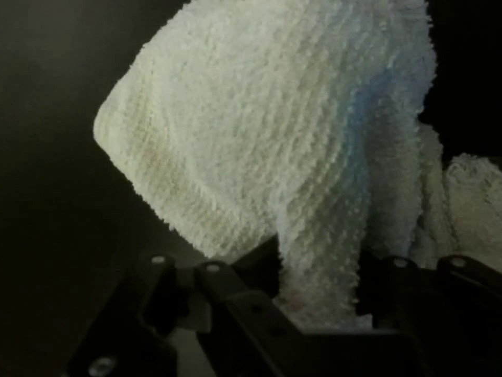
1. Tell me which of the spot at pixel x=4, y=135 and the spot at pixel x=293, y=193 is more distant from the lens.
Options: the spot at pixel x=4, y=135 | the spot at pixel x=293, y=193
the spot at pixel x=4, y=135
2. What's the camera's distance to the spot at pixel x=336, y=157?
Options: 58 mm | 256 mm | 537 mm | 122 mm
122 mm
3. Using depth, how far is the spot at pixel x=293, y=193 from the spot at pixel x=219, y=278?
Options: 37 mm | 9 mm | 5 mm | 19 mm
37 mm
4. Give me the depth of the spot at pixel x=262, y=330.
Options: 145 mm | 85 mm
85 mm
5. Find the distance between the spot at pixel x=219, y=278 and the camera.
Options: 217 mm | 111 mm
111 mm
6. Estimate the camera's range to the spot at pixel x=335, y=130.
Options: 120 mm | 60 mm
120 mm
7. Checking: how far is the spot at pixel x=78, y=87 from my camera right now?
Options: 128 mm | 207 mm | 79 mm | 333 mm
207 mm
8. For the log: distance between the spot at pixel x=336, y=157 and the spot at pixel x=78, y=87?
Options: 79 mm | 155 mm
155 mm
